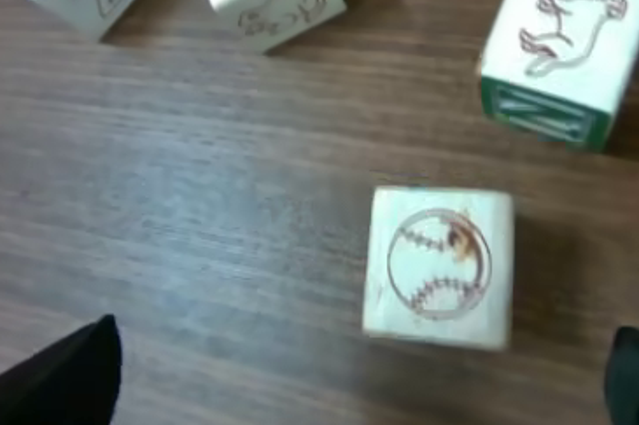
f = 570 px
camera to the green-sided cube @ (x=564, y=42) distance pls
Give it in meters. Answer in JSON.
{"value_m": 0.120}
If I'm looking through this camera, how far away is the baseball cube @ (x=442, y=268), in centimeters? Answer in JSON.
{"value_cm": 11.4}
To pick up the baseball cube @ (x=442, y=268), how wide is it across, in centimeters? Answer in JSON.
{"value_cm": 3.0}
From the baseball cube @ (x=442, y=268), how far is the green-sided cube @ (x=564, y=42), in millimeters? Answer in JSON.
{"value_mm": 54}
